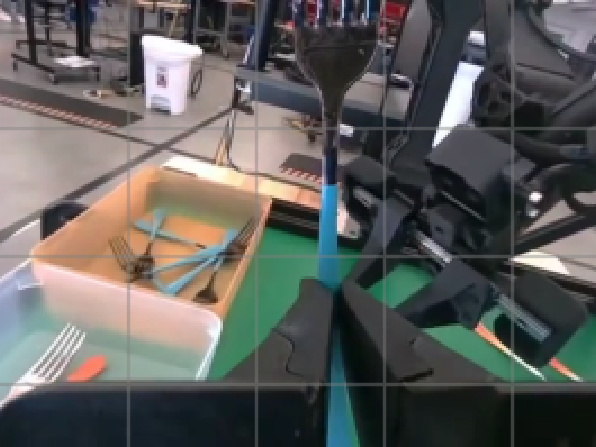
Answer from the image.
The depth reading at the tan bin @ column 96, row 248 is 46.0 cm.
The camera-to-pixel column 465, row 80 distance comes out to 50.1 cm.
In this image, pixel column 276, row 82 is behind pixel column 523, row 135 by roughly 67.2 cm.
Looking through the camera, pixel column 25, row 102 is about 318.9 cm away.
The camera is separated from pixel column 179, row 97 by 359.4 cm.
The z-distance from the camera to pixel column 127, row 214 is 52.3 cm.
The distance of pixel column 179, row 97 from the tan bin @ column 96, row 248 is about 344.1 cm.
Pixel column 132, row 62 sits 404.8 cm from the camera.
